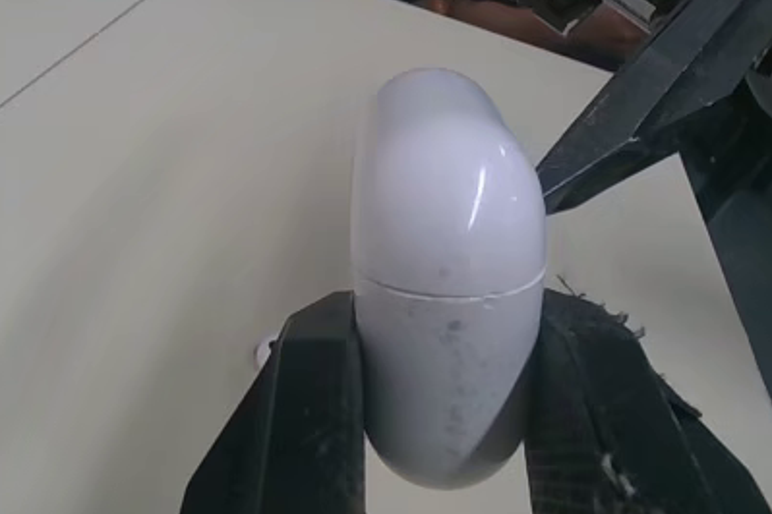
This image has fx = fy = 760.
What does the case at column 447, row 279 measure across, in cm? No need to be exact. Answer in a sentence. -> The width across the case at column 447, row 279 works out to 2 centimetres.
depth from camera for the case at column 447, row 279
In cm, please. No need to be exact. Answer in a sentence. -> From where the picture was taken, the case at column 447, row 279 is about 7 centimetres away.
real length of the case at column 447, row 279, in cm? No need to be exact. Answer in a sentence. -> The overall length of the case at column 447, row 279 works out to 5 centimetres.
